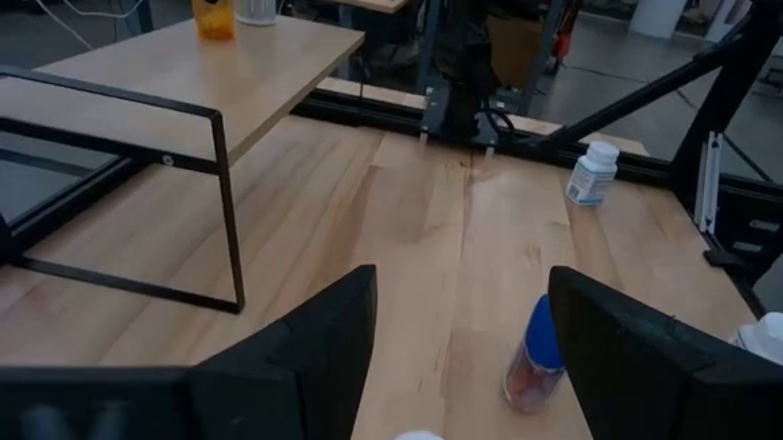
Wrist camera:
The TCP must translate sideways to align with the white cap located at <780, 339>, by 26 centimeters right.
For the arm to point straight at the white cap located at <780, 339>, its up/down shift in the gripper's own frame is 15 centimeters down.
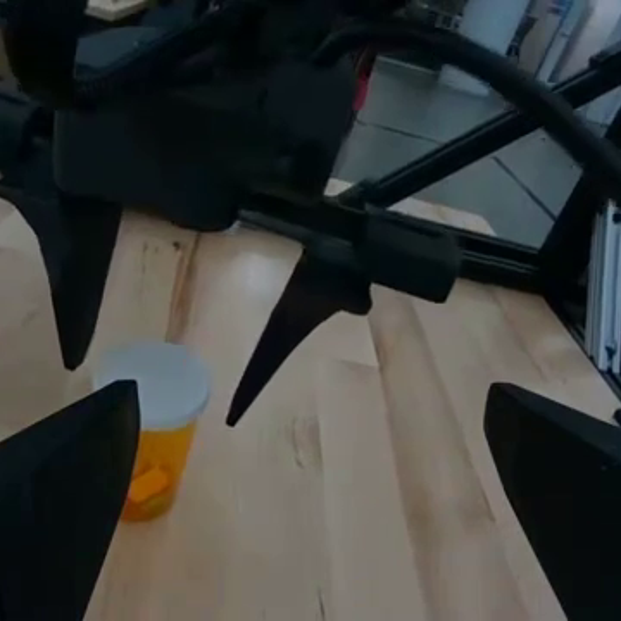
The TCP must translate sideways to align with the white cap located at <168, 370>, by 5 centimeters left.
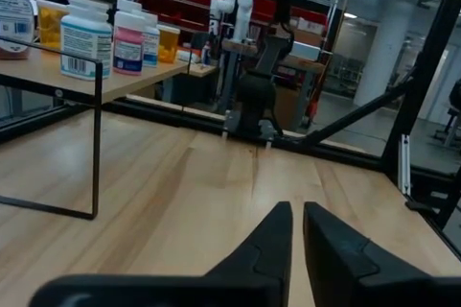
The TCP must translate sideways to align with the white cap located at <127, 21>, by 21 centimeters left.
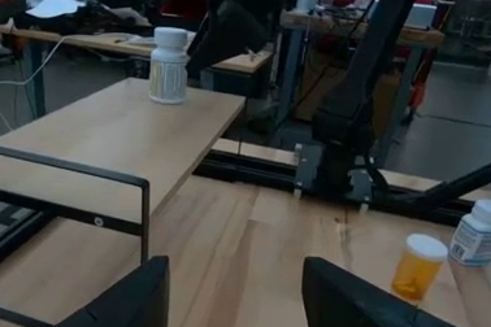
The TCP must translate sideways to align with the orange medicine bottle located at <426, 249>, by 24 centimeters right.
